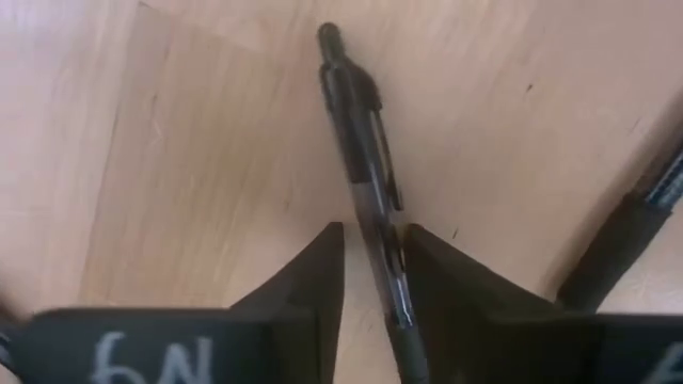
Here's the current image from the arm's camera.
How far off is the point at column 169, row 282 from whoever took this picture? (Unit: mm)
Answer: I'd say 108 millimetres.
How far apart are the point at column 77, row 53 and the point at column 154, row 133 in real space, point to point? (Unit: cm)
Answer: Roughly 2.6 centimetres in a straight line.
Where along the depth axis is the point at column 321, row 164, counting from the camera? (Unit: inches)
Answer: Looks like 3.7 inches.
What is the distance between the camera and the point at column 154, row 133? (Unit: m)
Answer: Somewhere near 0.093 metres.
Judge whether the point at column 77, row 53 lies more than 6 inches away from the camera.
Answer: No.
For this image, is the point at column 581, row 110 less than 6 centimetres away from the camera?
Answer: No.
